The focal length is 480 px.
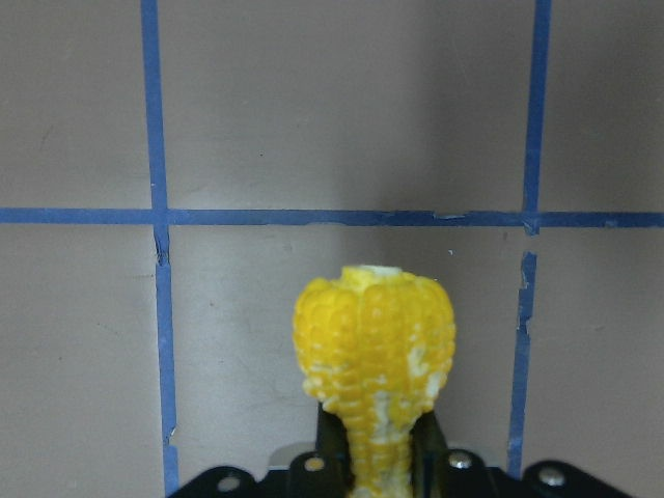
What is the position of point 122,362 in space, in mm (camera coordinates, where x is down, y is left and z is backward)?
(75, 142, -322)

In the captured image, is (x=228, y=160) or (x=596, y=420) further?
(x=596, y=420)

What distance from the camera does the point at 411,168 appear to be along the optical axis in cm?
30.4

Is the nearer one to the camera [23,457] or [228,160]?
[228,160]

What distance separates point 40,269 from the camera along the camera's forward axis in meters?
0.313

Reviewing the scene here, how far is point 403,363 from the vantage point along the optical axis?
12.8cm

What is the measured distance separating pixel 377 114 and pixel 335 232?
0.257 ft

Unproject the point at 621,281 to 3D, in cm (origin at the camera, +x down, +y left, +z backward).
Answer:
(2.0, -18.8, -31.5)

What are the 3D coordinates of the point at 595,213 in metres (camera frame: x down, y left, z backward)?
(-0.024, -0.167, -0.309)

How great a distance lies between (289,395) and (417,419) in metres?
0.206

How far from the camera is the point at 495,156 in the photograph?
30.3cm

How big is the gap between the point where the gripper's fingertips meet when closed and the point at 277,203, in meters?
0.178

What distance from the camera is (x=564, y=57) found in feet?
0.966

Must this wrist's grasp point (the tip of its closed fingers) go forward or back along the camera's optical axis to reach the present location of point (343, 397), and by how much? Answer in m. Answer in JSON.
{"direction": "back", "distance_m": 0.033}

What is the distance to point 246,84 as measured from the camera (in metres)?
0.296

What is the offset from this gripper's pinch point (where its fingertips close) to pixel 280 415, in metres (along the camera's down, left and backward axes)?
(0.055, 0.049, -0.168)

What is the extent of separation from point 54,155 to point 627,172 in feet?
1.188

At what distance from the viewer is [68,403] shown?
0.326m

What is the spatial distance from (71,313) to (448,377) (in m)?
0.255

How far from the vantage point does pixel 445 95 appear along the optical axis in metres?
0.298

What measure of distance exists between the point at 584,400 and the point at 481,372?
0.074 meters

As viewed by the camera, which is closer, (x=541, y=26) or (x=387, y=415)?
(x=387, y=415)

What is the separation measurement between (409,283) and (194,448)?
26.1 cm

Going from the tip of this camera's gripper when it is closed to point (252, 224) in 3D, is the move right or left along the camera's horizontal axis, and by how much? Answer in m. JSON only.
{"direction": "left", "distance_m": 0.065}

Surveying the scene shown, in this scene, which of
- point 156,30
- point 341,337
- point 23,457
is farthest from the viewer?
point 23,457

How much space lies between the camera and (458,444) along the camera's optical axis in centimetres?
31.3

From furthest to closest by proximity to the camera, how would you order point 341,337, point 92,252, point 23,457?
point 23,457
point 92,252
point 341,337
